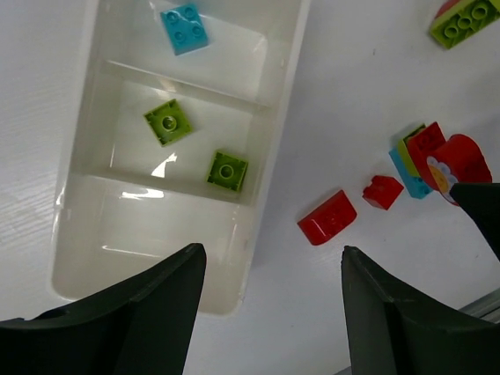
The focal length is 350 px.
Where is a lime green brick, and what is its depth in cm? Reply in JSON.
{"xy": [227, 172], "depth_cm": 32.9}
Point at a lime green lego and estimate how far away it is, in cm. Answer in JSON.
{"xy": [468, 17], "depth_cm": 33.8}
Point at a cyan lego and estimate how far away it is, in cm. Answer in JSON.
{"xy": [182, 22], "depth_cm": 29.6}
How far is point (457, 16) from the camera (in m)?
0.348
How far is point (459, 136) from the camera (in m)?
0.321
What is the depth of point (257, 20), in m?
0.315
